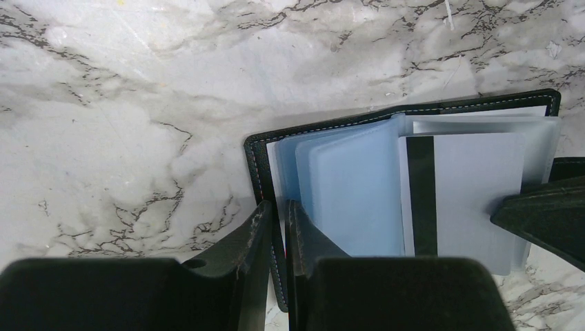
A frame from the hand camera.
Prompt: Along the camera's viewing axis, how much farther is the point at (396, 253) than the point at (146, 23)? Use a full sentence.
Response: Seen from the camera, the point at (396, 253) lies further off than the point at (146, 23) by about 55 mm.

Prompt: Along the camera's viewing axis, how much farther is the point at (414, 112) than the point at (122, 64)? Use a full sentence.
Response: Seen from the camera, the point at (414, 112) lies further off than the point at (122, 64) by about 36 mm.

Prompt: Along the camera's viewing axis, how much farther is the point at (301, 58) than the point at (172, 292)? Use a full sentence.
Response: Seen from the camera, the point at (301, 58) lies further off than the point at (172, 292) by about 101 mm.

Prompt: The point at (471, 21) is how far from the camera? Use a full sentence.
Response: The point at (471, 21) has a depth from the camera of 152 mm.

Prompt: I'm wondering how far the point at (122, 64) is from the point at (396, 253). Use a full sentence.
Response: Measured point to point, the point at (396, 253) and the point at (122, 64) are 165 mm apart.

